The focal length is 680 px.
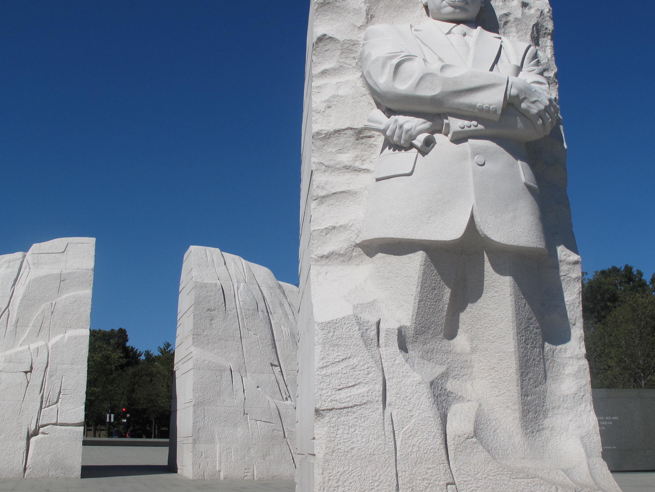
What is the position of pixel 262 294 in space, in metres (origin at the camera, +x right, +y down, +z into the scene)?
(-1.08, 0.81, 11.44)

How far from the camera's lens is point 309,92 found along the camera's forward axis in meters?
4.99

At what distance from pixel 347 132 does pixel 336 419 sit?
1.84 meters

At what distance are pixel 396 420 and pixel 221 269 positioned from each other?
790 centimetres

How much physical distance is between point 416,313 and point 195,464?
6.35 metres

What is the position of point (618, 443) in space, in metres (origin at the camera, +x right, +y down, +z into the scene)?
(4.63, 3.14, 10.63)

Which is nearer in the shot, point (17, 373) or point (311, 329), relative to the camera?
point (311, 329)

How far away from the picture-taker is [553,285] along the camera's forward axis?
4.27 meters

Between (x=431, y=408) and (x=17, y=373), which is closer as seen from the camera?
(x=431, y=408)

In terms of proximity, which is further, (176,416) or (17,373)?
(176,416)

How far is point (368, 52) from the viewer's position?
14.0 feet

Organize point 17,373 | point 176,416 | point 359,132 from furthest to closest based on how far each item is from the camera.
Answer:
1. point 176,416
2. point 17,373
3. point 359,132

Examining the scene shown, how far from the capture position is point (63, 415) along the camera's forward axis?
939cm

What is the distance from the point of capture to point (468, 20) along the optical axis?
4537mm

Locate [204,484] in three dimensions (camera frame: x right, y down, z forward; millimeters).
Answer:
(-1516, 2946, 8599)

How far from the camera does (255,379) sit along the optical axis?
33.4 ft

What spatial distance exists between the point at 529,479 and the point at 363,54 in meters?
2.69

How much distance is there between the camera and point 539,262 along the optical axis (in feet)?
13.8

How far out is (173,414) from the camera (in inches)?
465

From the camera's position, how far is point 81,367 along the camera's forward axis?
9.66 m

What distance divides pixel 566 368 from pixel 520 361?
440 mm

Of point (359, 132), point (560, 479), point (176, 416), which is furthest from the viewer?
point (176, 416)

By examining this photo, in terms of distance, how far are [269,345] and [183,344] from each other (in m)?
1.55
